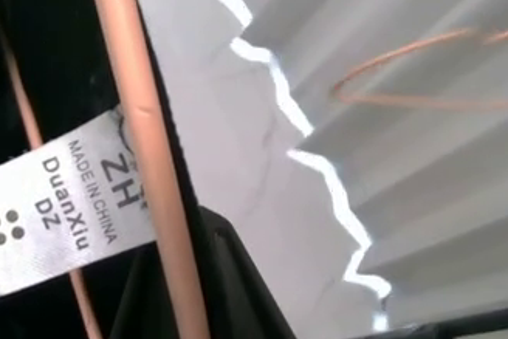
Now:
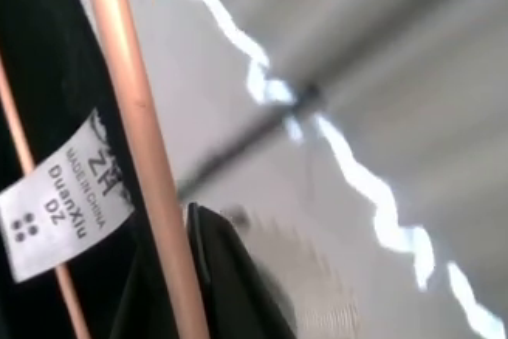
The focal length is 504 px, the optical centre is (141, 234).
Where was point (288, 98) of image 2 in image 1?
[387, 292]
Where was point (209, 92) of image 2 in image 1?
[310, 262]
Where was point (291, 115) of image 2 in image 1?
[386, 309]
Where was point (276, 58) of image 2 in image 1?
[385, 250]
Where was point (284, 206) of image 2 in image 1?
out of view
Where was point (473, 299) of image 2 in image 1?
out of view
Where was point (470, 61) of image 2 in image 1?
out of view
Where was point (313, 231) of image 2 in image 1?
out of view
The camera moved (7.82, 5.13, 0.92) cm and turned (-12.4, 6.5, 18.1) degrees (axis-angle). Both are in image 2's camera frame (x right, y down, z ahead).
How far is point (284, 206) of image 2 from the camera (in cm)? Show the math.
Same point in image 1: out of view, so can't triangulate
Estimated depth ≈ 142.5 cm
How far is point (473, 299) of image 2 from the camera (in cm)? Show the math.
Same point in image 1: out of view, so can't triangulate
Estimated depth ≈ 147.4 cm
